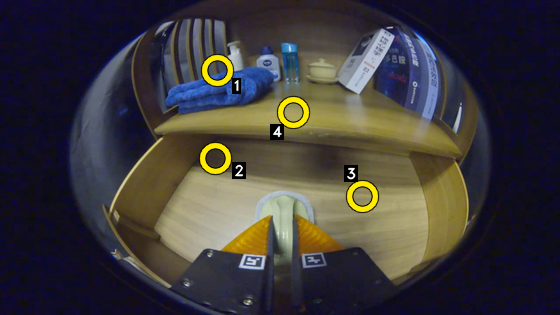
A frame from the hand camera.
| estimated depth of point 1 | 0.295 meters |
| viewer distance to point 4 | 0.161 meters |
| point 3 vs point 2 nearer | Point 3 |
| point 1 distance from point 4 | 0.340 meters |
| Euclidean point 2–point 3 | 0.296 meters |
